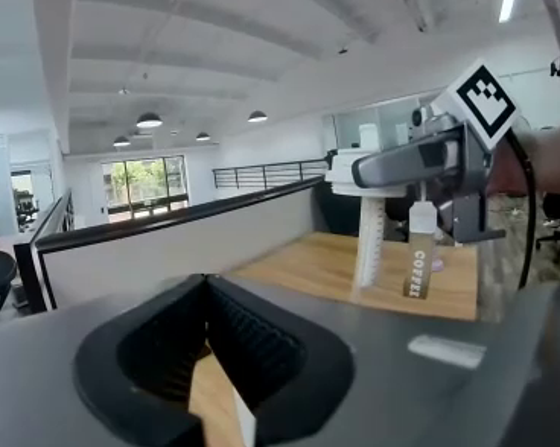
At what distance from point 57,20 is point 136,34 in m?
3.116

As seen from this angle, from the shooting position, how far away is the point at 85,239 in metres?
0.544

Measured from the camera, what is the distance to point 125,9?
1.878 meters

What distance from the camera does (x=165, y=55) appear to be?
346.7 cm

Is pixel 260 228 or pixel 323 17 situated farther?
pixel 323 17

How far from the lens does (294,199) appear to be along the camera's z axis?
127.1 centimetres

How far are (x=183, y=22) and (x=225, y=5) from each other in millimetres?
804

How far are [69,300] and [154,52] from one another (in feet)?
16.281

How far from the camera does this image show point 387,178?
18.6 centimetres

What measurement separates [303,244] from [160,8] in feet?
12.324

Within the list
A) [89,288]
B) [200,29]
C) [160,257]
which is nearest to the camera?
[89,288]

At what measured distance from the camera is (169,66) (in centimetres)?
370.8

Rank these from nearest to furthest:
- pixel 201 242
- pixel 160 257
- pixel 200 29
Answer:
pixel 160 257, pixel 201 242, pixel 200 29

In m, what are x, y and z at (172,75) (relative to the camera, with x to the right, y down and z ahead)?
(-2.407, -3.513, 4.253)

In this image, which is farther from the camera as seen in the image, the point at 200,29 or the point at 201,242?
the point at 200,29

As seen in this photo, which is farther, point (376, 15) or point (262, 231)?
point (376, 15)

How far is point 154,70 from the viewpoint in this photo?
12.460 feet

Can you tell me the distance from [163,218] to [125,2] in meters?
3.449

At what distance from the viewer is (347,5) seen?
3150 mm

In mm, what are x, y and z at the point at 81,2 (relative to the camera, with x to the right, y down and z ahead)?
(-2384, -2810, 1292)

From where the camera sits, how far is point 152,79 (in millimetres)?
4129

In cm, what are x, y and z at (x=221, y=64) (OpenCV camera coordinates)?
(-122.0, -379.2, 451.1)

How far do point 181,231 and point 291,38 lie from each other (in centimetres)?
538.4
